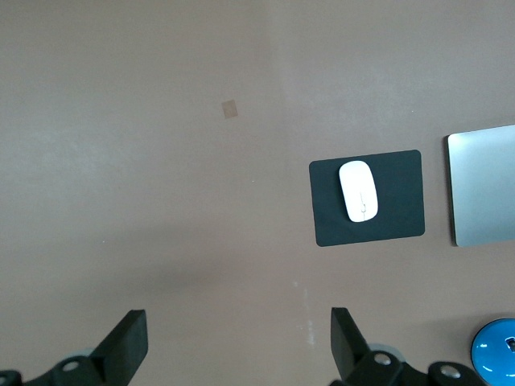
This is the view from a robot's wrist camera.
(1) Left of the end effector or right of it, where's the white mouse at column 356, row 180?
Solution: right
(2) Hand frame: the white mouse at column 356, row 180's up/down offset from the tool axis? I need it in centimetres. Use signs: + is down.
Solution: -5.6
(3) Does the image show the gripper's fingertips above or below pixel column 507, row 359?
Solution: Above.
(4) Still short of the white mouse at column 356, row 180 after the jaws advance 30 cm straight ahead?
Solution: Yep.
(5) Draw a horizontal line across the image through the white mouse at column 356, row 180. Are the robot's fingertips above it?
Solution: Nope.
